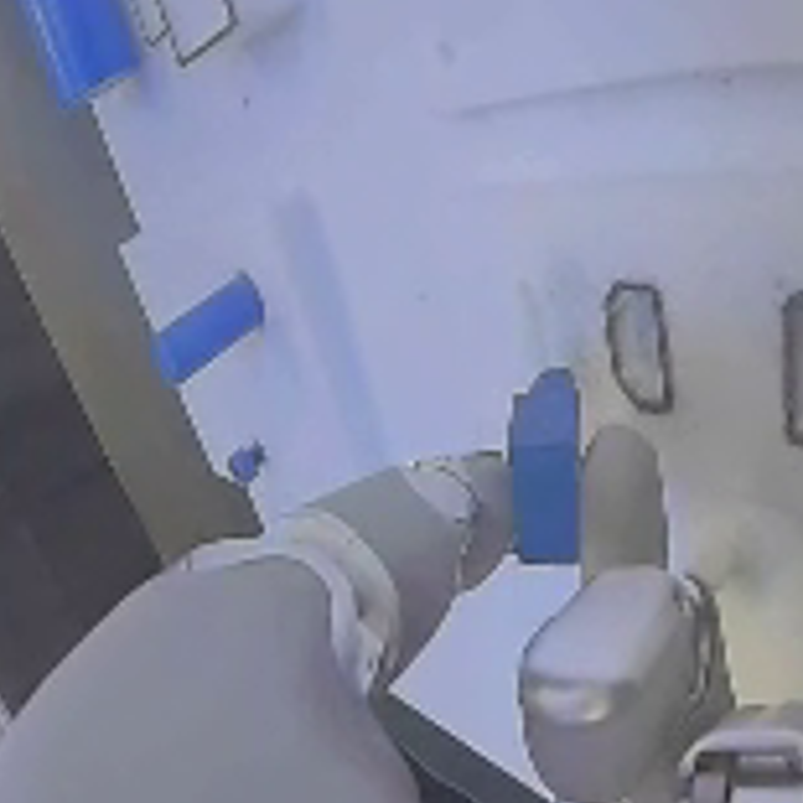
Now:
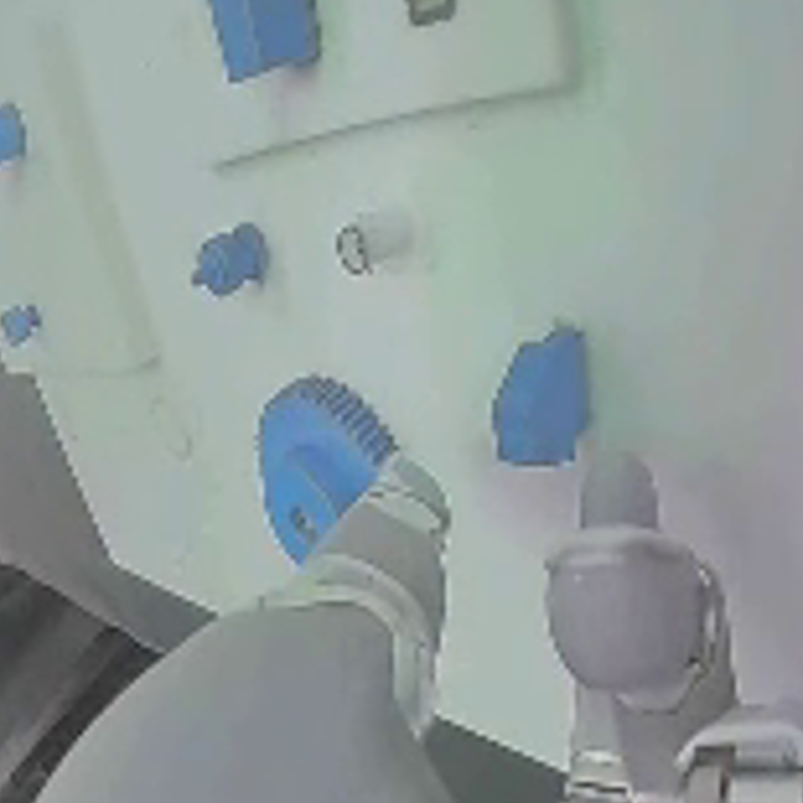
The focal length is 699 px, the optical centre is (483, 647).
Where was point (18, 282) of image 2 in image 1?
[246, 429]
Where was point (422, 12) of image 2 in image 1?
[802, 435]
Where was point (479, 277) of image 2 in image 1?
out of view
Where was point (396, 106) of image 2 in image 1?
[756, 496]
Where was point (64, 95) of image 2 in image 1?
[315, 287]
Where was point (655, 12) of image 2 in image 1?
out of view
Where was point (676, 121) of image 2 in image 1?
out of view
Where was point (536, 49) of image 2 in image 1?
out of view
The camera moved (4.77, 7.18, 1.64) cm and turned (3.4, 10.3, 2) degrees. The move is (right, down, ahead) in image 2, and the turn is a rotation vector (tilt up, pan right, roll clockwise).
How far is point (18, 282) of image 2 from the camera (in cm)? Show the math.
Same point in image 1: (246, 429)
Lens distortion: too large to triangulate
Depth by eye ≈ 25.7 cm
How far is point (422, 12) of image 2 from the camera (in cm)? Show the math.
Same point in image 1: (802, 435)
Lens distortion: too large to triangulate
Depth by eye ≈ 11.3 cm
